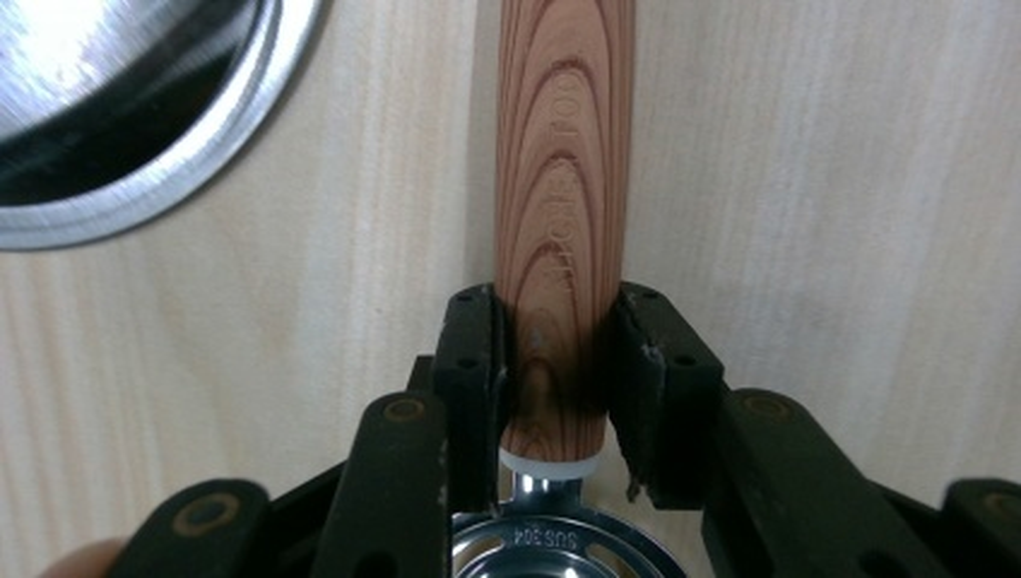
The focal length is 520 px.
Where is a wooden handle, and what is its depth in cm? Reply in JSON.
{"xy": [569, 37], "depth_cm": 7.7}
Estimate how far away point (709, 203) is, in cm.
10.8
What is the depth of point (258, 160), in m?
0.11
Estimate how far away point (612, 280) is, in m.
0.09
